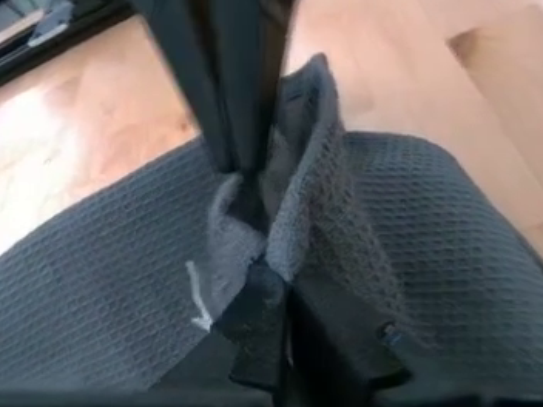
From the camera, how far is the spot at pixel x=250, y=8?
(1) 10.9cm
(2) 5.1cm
1

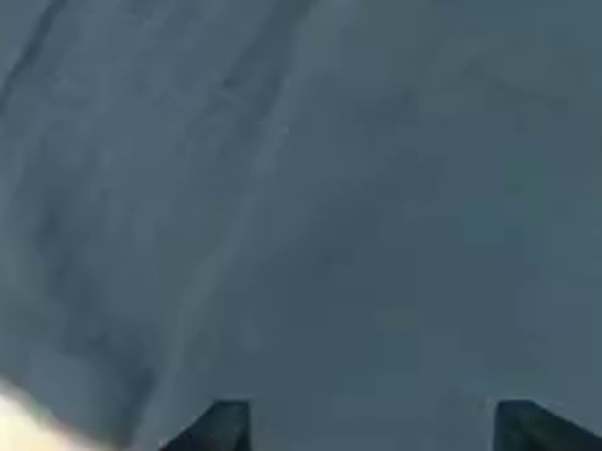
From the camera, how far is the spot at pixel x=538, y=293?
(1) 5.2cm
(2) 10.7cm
2

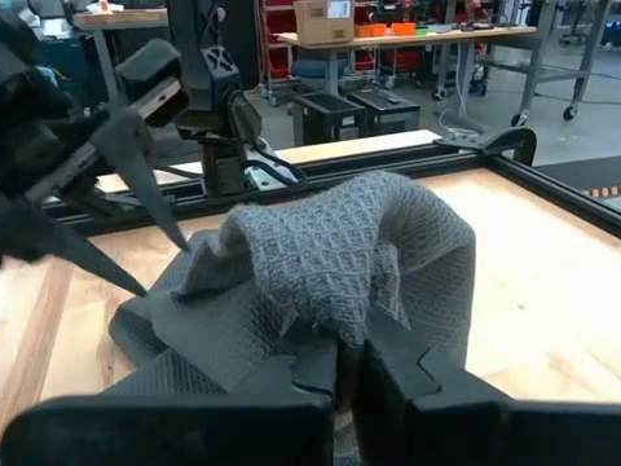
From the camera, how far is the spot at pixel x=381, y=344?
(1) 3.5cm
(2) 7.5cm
2

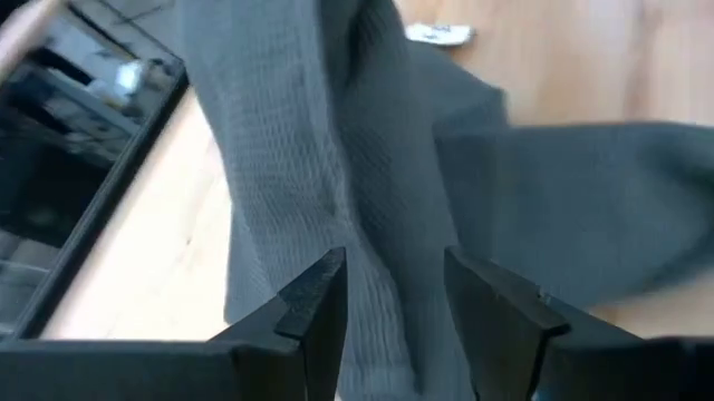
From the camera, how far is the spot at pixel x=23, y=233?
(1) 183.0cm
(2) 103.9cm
1

